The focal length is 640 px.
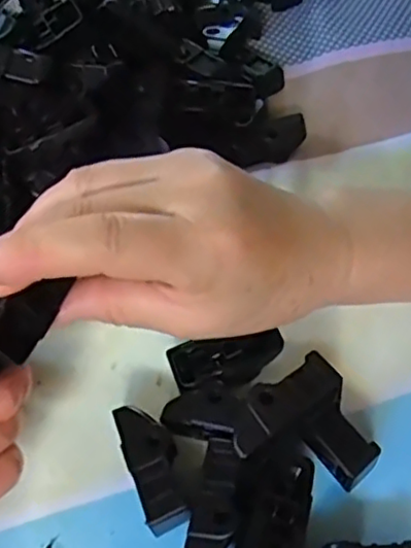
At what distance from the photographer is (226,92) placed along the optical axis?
34.5 centimetres

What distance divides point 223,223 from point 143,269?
1.12 inches

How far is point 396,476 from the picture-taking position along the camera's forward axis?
0.271m

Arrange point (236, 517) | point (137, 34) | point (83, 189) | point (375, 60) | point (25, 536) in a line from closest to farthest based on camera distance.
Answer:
point (83, 189) → point (236, 517) → point (25, 536) → point (137, 34) → point (375, 60)

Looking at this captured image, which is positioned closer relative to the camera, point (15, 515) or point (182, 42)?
point (15, 515)

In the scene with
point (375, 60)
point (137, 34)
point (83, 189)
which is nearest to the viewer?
point (83, 189)

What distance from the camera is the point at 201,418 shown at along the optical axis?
27.0 centimetres

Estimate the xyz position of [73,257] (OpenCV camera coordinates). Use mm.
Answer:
(-38, -6, 196)

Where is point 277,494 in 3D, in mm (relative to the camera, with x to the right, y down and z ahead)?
(28, 82, 251)

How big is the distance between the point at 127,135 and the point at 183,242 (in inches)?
6.00

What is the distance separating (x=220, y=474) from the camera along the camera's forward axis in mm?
260

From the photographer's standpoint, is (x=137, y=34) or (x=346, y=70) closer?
(x=137, y=34)

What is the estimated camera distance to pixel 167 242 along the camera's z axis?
20.0 centimetres

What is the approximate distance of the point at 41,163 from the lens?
1.075ft

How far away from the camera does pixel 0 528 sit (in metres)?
0.277

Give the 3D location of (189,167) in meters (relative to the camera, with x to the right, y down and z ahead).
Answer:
(-0.005, -0.037, 0.221)

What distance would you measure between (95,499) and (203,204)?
0.139 meters

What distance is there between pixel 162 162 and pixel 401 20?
0.943 feet

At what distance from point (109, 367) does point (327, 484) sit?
0.110 metres

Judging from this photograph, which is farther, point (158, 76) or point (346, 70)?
point (346, 70)

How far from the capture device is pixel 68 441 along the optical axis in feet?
0.960

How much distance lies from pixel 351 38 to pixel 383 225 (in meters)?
0.209

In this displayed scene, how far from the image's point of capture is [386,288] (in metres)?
0.262
